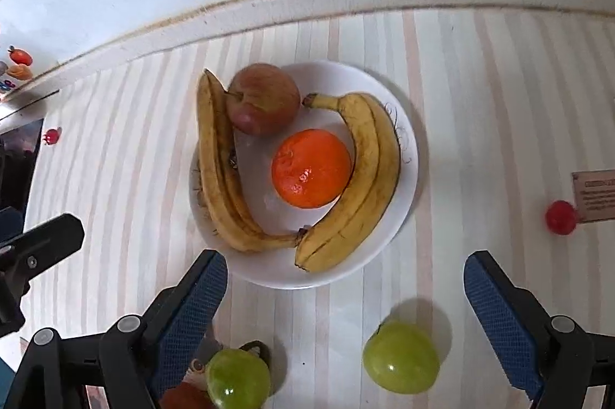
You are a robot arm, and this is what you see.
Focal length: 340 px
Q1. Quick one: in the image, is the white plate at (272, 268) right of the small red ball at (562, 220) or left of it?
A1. Left.

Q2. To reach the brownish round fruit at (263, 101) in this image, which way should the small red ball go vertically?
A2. Up.

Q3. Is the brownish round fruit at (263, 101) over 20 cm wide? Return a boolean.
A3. False

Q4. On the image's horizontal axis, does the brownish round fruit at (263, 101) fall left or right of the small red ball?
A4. Left.

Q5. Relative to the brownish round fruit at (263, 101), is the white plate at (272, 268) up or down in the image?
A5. Down.

